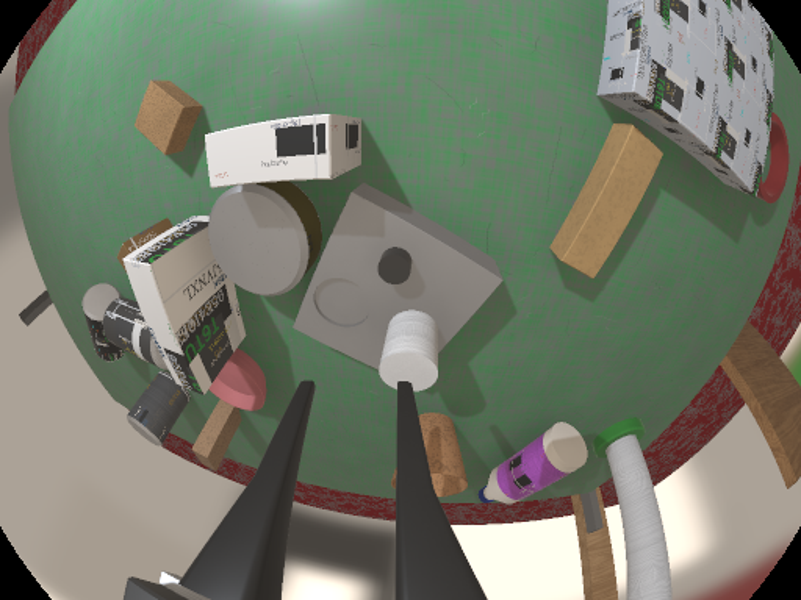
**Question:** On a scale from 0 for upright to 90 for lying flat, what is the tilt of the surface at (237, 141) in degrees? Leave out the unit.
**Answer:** 90

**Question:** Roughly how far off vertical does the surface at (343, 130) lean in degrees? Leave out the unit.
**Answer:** 0

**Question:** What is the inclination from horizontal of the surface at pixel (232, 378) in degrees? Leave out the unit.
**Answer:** 1

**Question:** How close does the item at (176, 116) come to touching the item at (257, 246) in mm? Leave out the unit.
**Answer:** 71

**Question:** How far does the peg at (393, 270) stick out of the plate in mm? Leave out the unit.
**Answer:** 11

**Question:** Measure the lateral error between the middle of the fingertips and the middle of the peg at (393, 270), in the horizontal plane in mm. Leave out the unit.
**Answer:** 26

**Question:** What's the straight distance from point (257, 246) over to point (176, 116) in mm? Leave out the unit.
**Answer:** 126

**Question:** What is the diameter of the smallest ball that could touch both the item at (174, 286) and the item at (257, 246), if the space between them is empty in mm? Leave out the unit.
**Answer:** 7

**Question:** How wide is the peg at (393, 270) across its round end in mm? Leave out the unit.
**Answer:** 19

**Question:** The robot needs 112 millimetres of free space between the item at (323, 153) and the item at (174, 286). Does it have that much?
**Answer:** nope

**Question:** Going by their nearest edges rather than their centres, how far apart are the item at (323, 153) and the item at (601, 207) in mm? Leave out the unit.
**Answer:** 144

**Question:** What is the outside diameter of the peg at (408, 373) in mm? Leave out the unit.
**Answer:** 36

